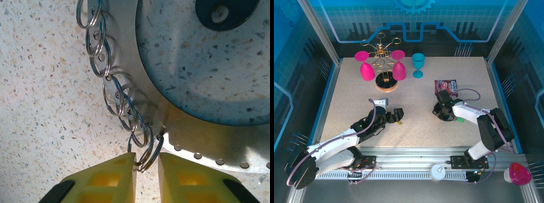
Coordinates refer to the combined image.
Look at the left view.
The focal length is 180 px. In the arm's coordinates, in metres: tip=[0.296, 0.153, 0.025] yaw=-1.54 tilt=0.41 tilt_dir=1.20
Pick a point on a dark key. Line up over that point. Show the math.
Dark key: at (228, 3)
Where the gripper would land: (151, 154)
Error right in the picture ≈ 0.030 m
Error up in the picture ≈ 0.073 m
Picture right, in the arm's axes = (cos(yaw), sin(yaw)) = (cos(-1.54), sin(-1.54)) = (0.031, -1.000)
Picture up, in the arm's axes = (-sin(yaw), cos(yaw)) = (1.000, 0.031)
Move = error right × picture right + error up × picture up = 0.030 × (0.031, -1.000) + 0.073 × (1.000, 0.031) = (0.074, -0.028) m
New position = tip + move = (0.296, 0.153) + (0.074, -0.028) = (0.370, 0.125) m
Distance to move = √(0.074² + (-0.028)²) = 0.079 m
Lined up to begin with (within 0.02 m)? 0.079 ≥ 0.02, so no
